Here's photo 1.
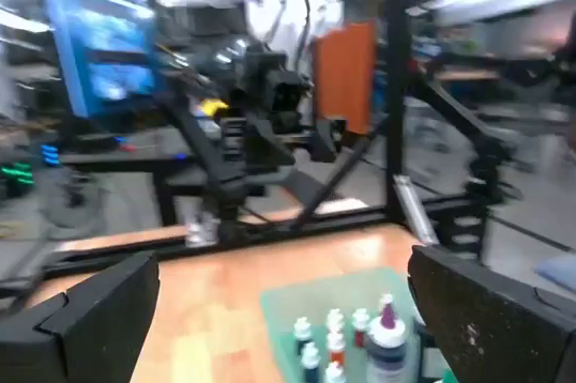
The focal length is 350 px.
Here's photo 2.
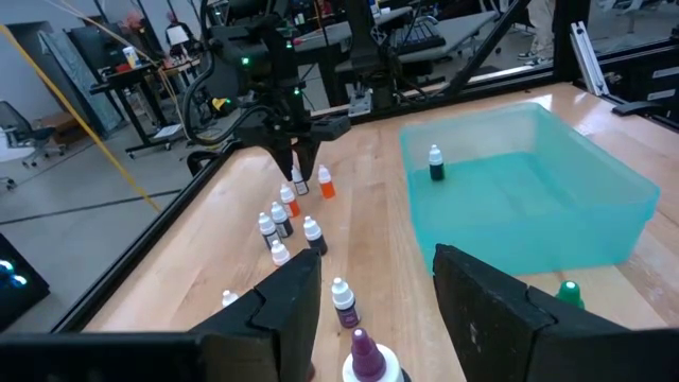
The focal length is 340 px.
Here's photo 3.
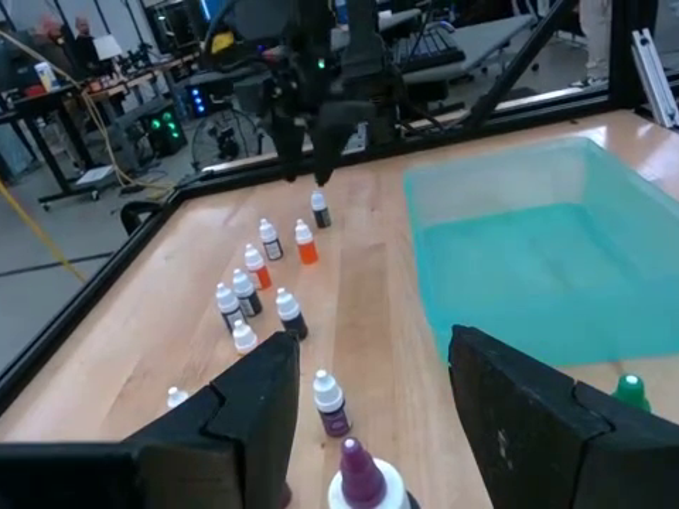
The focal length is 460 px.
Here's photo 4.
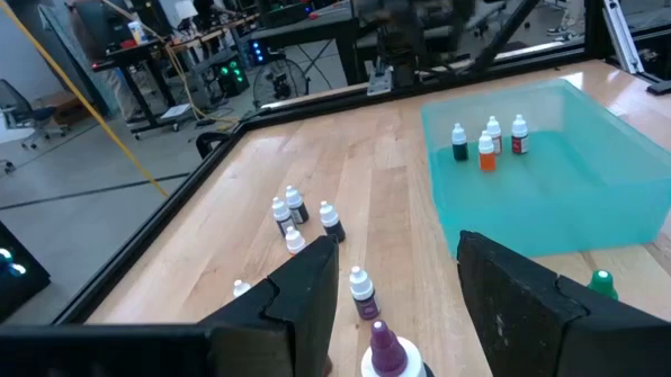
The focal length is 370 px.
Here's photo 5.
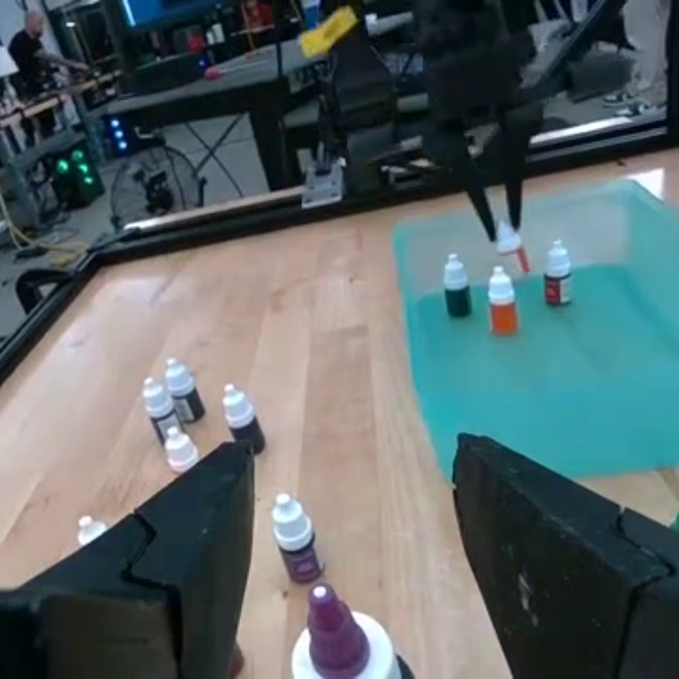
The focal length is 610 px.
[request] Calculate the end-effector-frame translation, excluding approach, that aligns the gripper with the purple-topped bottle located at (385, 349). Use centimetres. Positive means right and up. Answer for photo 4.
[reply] 0.0, -5.9
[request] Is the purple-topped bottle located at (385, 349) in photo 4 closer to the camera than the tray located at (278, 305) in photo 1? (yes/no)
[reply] yes
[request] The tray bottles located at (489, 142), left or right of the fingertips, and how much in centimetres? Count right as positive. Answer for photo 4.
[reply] 13.7
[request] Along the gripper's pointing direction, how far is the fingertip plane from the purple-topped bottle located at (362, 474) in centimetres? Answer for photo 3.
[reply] 1.7
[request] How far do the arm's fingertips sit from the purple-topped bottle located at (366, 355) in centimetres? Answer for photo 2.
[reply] 6.1
